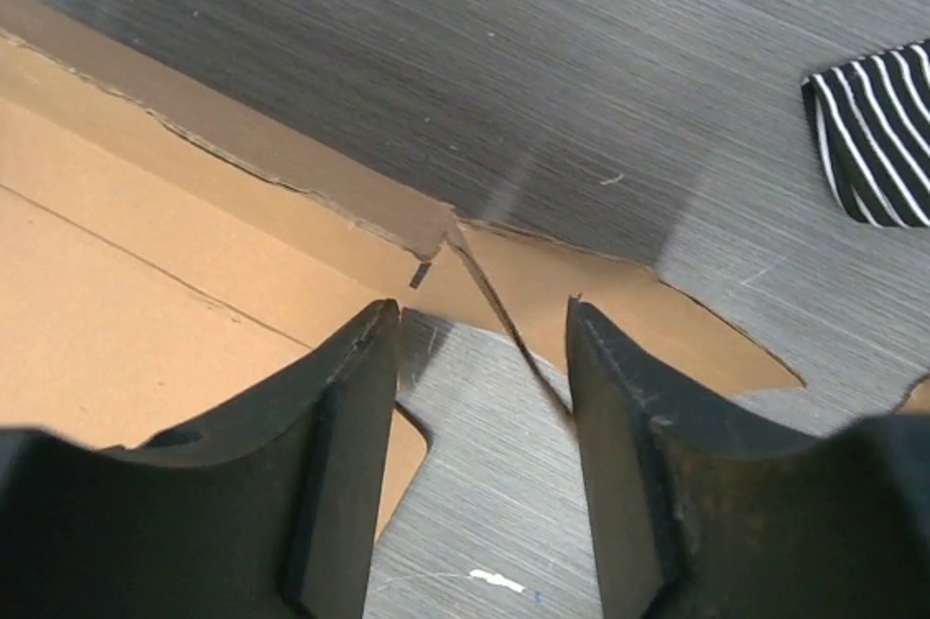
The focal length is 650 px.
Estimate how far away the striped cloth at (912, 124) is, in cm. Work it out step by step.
Real size ≈ 8.9 cm
Edges: (912, 45), (912, 226)
Size in the image = 226 - 45 = 181 px
Depth = focal length · real size / size in the image = 650 · 8.9 / 181 = 32.0 cm
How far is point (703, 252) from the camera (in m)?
0.34
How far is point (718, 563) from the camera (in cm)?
6.1
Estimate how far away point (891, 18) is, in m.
0.32
